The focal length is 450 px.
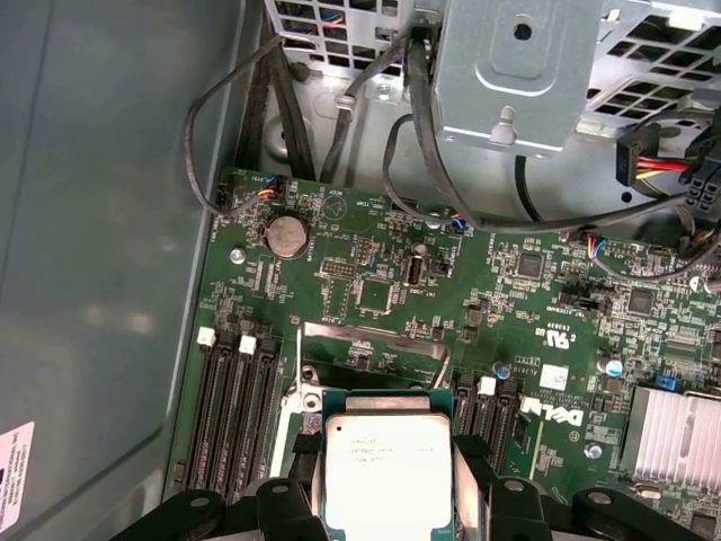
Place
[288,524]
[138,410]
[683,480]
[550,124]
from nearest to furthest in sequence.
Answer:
[288,524] → [550,124] → [138,410] → [683,480]

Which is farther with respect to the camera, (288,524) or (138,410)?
(138,410)

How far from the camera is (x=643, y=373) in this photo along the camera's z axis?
0.729 feet

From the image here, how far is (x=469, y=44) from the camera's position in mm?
142

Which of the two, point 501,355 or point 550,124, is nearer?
point 550,124

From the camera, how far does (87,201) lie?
132mm

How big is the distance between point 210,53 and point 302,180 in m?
0.070

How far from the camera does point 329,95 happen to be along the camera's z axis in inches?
9.57

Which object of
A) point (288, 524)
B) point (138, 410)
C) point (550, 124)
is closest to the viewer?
point (288, 524)

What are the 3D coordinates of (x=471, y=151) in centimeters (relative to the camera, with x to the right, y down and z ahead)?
(5.9, -6.6, 23.6)

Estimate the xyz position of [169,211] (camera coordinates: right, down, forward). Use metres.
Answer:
(-0.080, -0.027, 0.186)

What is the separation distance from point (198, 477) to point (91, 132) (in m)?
0.175

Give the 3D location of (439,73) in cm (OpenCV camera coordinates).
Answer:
(2.5, -6.5, 14.2)

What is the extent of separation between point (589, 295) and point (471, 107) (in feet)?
0.426

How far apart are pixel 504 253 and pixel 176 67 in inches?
6.60

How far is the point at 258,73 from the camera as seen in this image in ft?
0.785

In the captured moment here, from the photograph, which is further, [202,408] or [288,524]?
[202,408]

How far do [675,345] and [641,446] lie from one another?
0.054 m

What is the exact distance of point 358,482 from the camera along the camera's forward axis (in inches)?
5.73

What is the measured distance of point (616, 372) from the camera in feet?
0.702

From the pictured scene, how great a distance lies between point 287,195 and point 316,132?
4.3cm

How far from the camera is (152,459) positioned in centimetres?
21.2

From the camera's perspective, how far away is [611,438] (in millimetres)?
223
